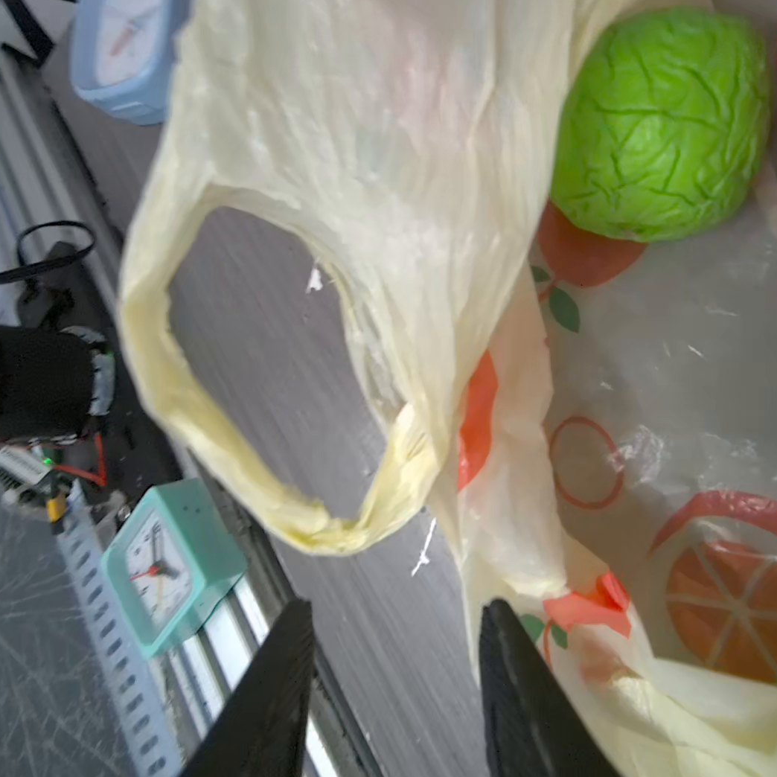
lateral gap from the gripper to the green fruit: Right 0.070 m
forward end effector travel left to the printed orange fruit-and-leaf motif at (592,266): 0.130 m
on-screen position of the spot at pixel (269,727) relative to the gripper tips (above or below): Below
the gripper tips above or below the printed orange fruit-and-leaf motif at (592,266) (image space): Below
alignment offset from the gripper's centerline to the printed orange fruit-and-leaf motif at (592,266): Right 0.071 m, up 0.021 m
